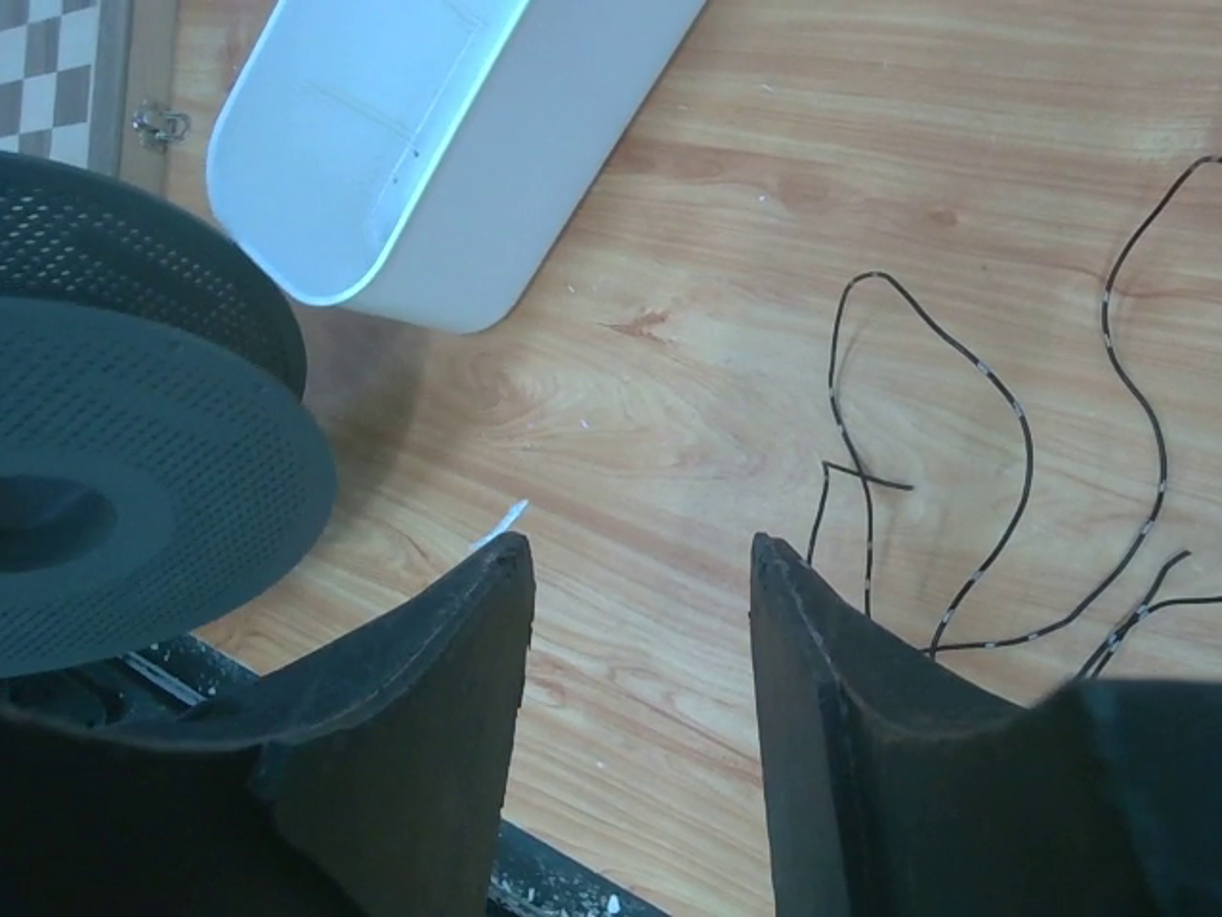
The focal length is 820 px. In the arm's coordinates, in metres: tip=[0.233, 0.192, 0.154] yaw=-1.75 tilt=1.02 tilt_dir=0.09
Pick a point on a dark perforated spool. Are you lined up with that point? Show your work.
Dark perforated spool: pixel (16, 386)
Where the gripper would land if lowered straight down: (820, 539)
Offset right in the image ≈ -0.186 m
Offset up in the image ≈ 0.045 m
Image right, in the arm's axes = (cos(yaw), sin(yaw)) = (cos(-1.75), sin(-1.75)) = (-0.178, -0.984)
Image up, in the arm's axes = (-sin(yaw), cos(yaw)) = (0.984, -0.178)
Move = offset right * image right + offset up * image up = -0.186 * (-0.178, -0.984) + 0.045 * (0.984, -0.178) = (0.077, 0.175) m
Goal = tip + move = (0.233, 0.192) + (0.077, 0.175) = (0.310, 0.367) m
Length of the move = sqrt(0.077^2 + 0.175^2) = 0.191 m
Lined up (within 0.02 m)? 0.191 >= 0.02, so no
